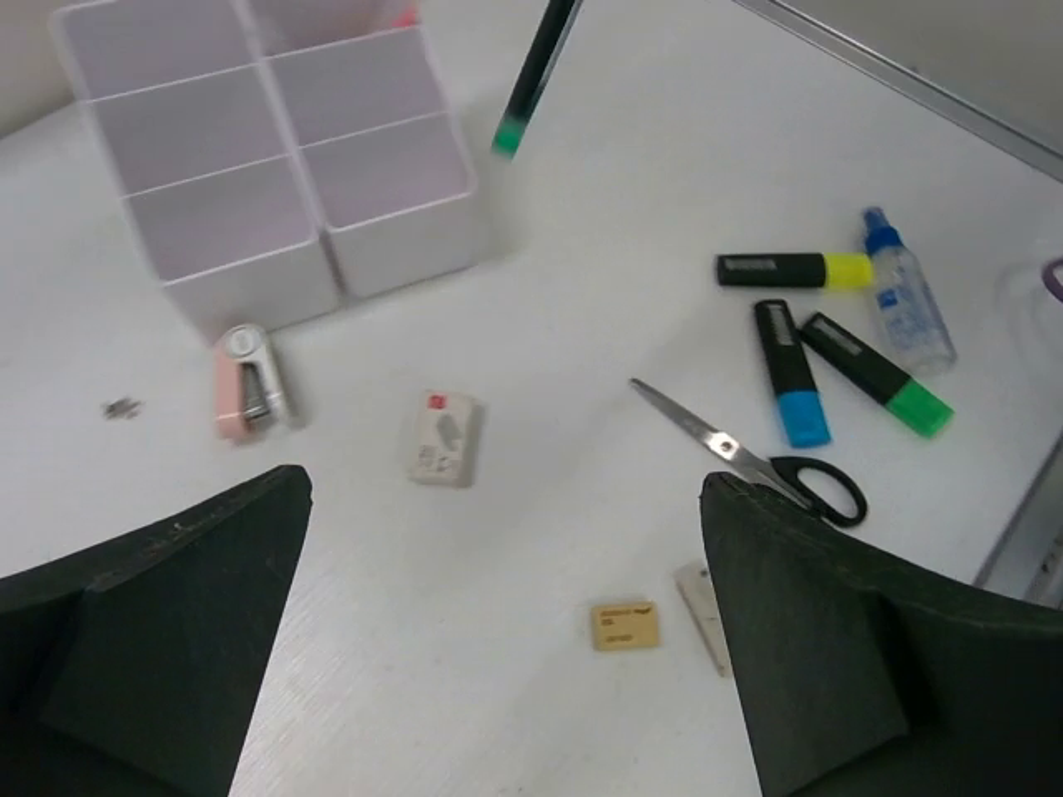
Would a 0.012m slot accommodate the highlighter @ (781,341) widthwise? No
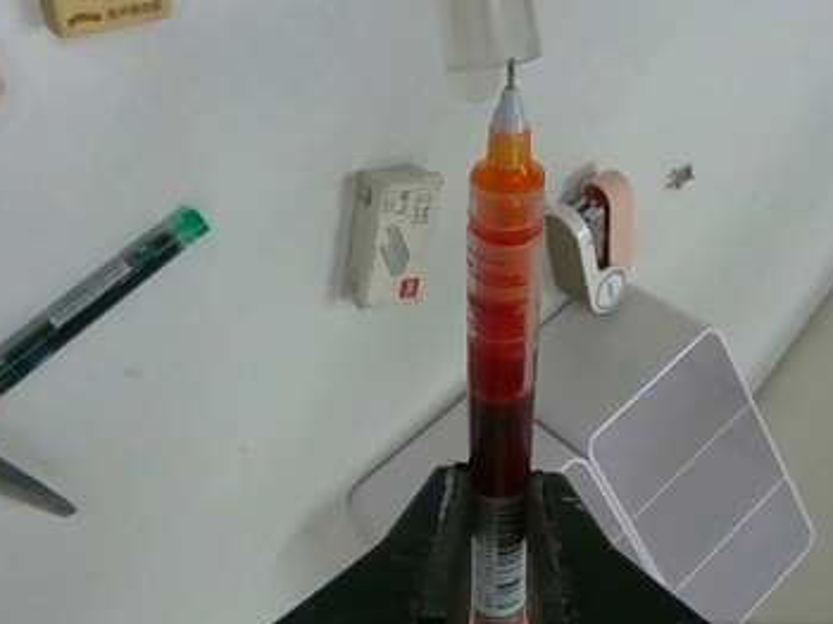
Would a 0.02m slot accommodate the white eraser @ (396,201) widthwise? No
